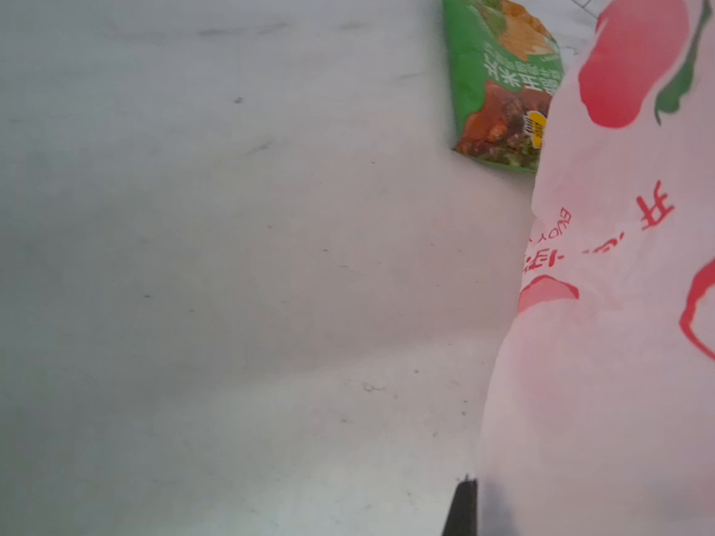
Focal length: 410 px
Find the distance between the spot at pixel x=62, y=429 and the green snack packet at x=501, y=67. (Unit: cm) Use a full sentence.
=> The direct distance between the spot at pixel x=62, y=429 and the green snack packet at x=501, y=67 works out to 28.1 cm.
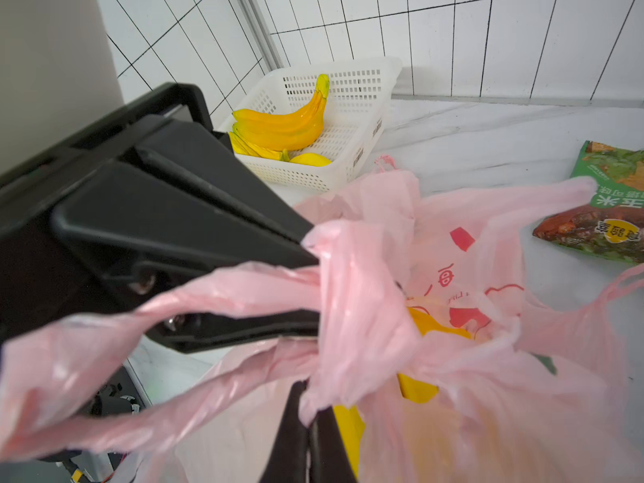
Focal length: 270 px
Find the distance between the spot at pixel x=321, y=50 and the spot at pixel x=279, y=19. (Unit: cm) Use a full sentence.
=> The direct distance between the spot at pixel x=321, y=50 and the spot at pixel x=279, y=19 works out to 12.8 cm.
